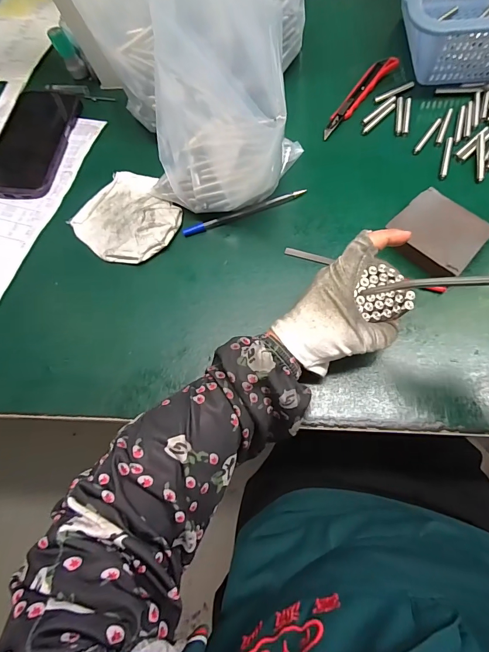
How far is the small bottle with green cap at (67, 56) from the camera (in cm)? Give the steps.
Opposite edges: (53, 26), (84, 79)
Physical span parallel to the image plane ~ 8.3 cm
Apparent span = sqrt((84 - 53)**2 + (79 - 26)**2) = 61 px
Focal length ~ 360 px
Distance from the camera = focal length * physical span / apparent span = 360 * 8.3 / 61 = 49.0 cm
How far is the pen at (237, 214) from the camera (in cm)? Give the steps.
Opposite edges: (182, 233), (306, 192)
Physical span parallel to the image plane ~ 14.2 cm
Apparent span = sqrt((306 - 182)**2 + (233 - 192)**2) = 131 px
Distance from the camera = focal length * physical span / apparent span = 360 * 14.2 / 131 = 39.0 cm
